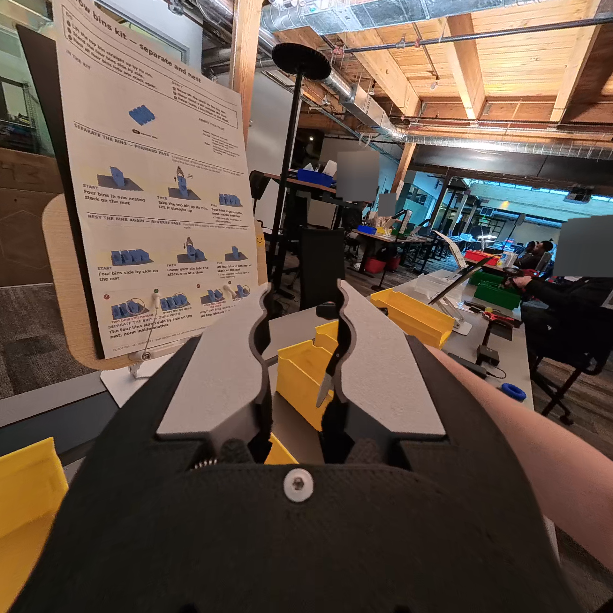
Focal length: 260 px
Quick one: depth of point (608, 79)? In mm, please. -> approximately 3606 millimetres
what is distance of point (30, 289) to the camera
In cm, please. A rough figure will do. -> approximately 198 centimetres
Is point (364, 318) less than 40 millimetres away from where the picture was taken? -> no
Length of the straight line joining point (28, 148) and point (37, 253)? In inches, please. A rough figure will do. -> approximately 133 inches
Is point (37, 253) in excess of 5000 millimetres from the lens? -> no
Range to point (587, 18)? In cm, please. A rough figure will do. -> approximately 218 centimetres
